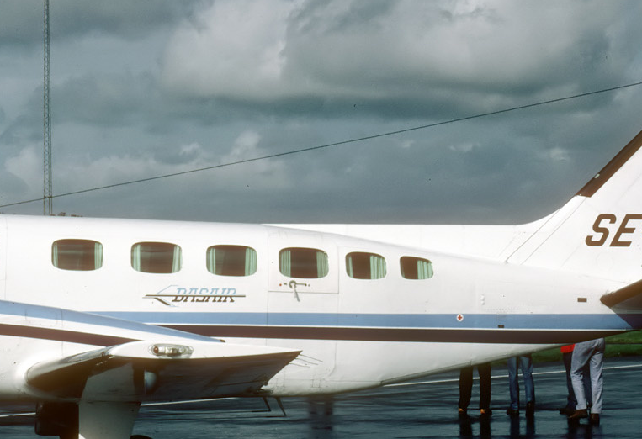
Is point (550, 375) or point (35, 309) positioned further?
point (550, 375)

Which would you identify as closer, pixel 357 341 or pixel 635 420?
pixel 357 341

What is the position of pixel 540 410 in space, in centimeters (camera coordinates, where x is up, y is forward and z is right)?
(-357, 2062, 405)

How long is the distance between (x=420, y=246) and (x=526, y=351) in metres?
1.95

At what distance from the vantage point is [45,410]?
41.4 ft

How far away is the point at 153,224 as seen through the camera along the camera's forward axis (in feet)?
41.7

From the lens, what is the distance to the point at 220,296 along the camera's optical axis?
41.3ft

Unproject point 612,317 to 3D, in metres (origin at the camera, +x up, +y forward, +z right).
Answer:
(-1.27, 14.37, 3.70)

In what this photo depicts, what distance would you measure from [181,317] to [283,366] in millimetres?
1545

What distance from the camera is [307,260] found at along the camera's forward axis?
42.5 ft

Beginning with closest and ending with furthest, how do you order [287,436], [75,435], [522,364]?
[75,435] < [287,436] < [522,364]

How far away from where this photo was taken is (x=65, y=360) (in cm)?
1074

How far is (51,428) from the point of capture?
12741mm

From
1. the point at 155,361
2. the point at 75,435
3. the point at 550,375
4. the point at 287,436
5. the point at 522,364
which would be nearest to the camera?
the point at 155,361

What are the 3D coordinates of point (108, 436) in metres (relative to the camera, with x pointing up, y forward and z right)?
(-2.31, 11.29, -2.26)

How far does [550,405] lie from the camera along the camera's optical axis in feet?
70.6

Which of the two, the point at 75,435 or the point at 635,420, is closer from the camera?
the point at 75,435

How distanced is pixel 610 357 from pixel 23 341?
27.8 meters

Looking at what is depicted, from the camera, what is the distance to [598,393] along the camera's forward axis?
1829 cm

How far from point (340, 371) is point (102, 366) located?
3420 mm

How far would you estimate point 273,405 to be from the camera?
2223 cm

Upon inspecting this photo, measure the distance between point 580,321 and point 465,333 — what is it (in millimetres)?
1656

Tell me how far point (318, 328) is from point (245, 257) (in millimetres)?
1207
